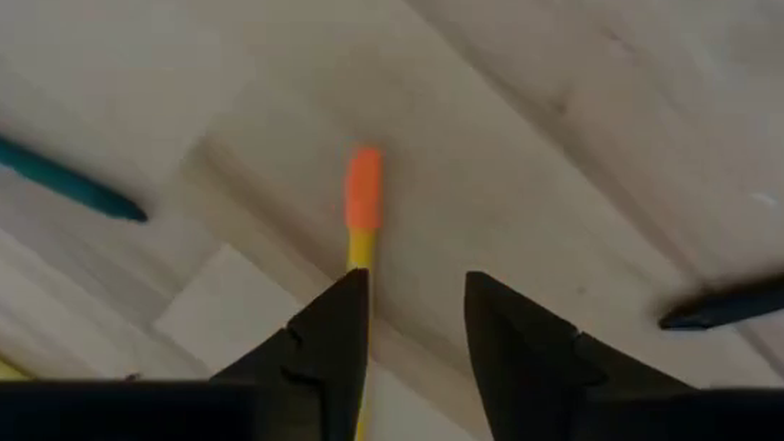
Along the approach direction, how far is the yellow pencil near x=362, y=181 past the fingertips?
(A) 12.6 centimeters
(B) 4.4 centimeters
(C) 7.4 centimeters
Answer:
(B) 4.4 centimeters
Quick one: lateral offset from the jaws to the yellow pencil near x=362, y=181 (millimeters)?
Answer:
left by 17 millimeters
